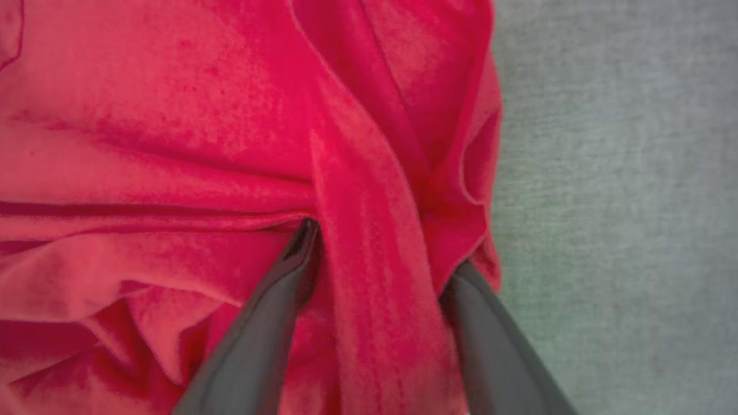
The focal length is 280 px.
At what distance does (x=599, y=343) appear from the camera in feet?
0.311

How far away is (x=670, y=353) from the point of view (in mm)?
91

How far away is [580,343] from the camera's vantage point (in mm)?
96

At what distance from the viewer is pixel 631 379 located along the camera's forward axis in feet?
0.313

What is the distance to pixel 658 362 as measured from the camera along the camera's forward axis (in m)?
0.092

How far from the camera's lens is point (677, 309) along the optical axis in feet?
0.284

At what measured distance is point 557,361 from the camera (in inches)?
3.86

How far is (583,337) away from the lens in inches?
3.76

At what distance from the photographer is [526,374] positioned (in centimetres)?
5.7
